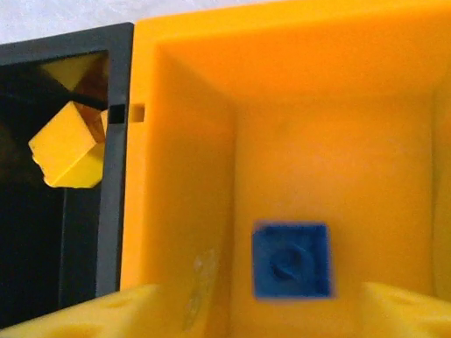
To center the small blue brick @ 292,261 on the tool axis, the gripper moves 1.5 cm to the right and 3.0 cm down.
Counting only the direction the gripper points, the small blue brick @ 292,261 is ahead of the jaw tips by 5.2 cm.
